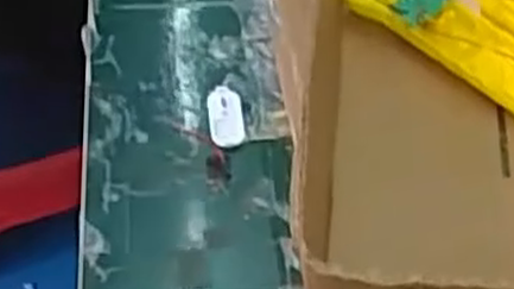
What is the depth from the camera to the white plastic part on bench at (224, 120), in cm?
57.8
